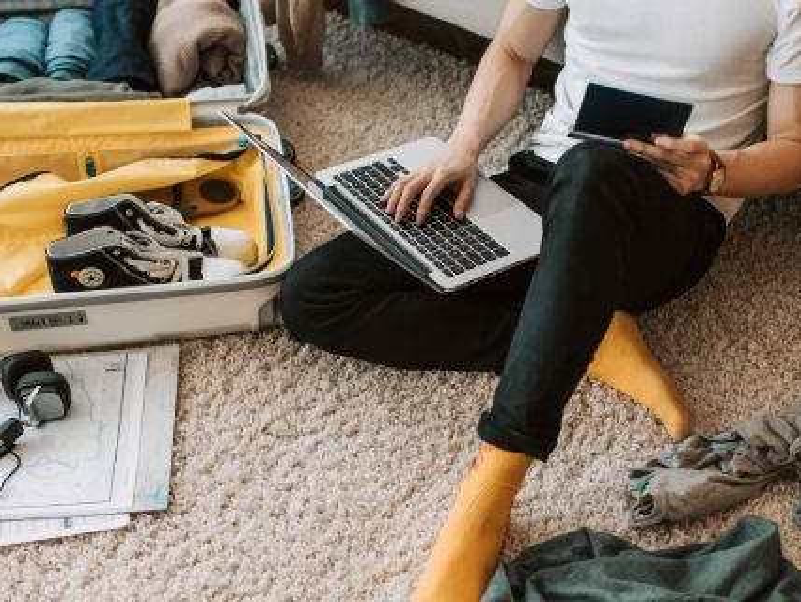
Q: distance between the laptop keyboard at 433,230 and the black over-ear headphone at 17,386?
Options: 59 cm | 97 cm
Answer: 59 cm
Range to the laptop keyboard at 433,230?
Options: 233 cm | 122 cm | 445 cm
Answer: 233 cm
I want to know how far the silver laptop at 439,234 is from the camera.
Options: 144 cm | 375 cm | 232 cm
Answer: 232 cm
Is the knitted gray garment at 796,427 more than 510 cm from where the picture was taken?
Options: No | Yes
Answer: No
